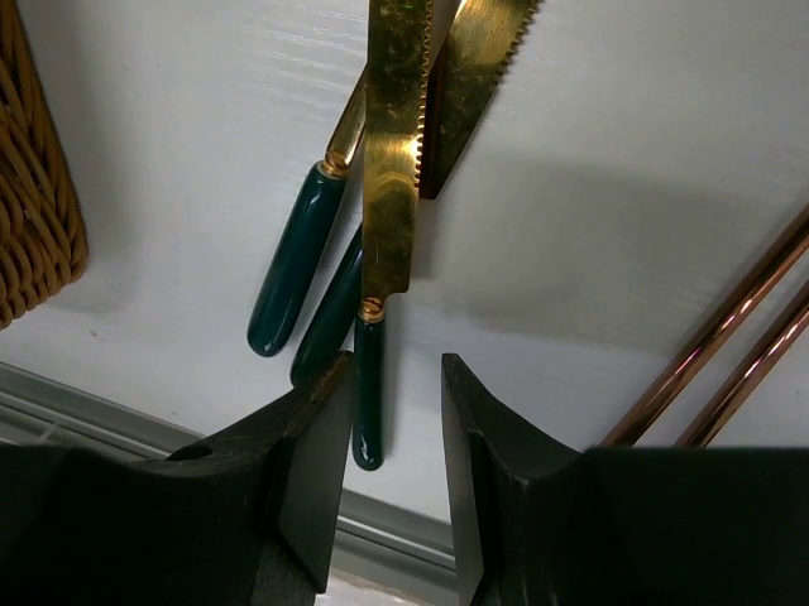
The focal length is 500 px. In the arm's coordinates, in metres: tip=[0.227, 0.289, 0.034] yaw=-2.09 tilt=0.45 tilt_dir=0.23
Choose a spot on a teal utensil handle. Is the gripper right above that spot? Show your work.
Teal utensil handle: at (310, 221)
Where the gripper would land: (418, 325)
Error right in the picture ≈ -0.030 m
Error up in the picture ≈ 0.038 m
Picture right, in the arm's axes = (cos(yaw), sin(yaw)) = (cos(-2.09), sin(-2.09)) = (-0.496, -0.868)
Picture up, in the arm's axes = (-sin(yaw), cos(yaw)) = (0.868, -0.496)
Move = error right · picture right + error up · picture up = -0.030 · (-0.496, -0.868) + 0.038 · (0.868, -0.496) = (0.048, 0.007) m
New position = tip + move = (0.227, 0.289) + (0.048, 0.007) = (0.275, 0.296) m
Distance to move = √(0.048² + 0.007²) = 0.049 m
Lined up (within 0.02 m)? 0.049 ≥ 0.02, so no
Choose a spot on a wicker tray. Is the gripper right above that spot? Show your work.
Wicker tray: at (43, 240)
Where the gripper would land: (418, 325)
Error right in the picture ≈ -0.129 m
Error up in the picture ≈ 0.023 m
Picture right, in the arm's axes = (cos(yaw), sin(yaw)) = (cos(-2.09), sin(-2.09)) = (-0.496, -0.868)
Picture up, in the arm's axes = (-sin(yaw), cos(yaw)) = (0.868, -0.496)
Move = error right · picture right + error up · picture up = -0.129 · (-0.496, -0.868) + 0.023 · (0.868, -0.496) = (0.084, 0.101) m
New position = tip + move = (0.227, 0.289) + (0.084, 0.101) = (0.311, 0.390) m
Distance to move = √(0.084² + 0.101²) = 0.131 m
Lined up (within 0.02 m)? 0.131 ≥ 0.02, so no
